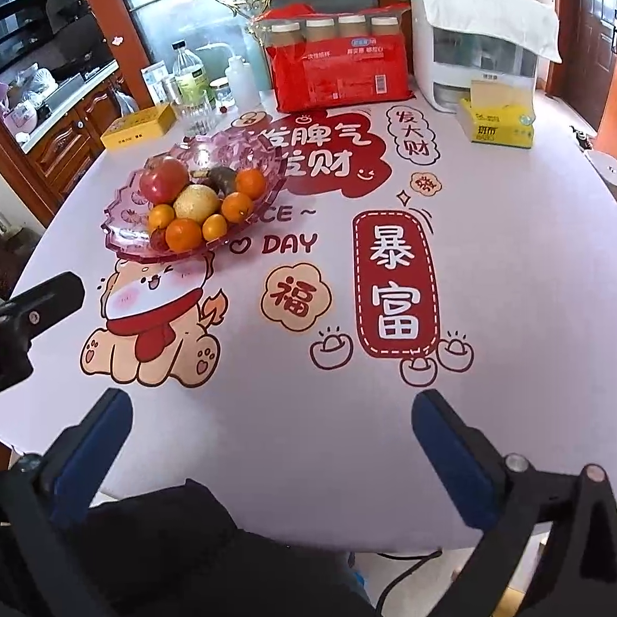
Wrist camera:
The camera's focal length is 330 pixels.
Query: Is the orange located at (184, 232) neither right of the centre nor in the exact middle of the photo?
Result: yes
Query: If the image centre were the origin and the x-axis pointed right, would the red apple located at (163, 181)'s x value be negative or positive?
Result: negative
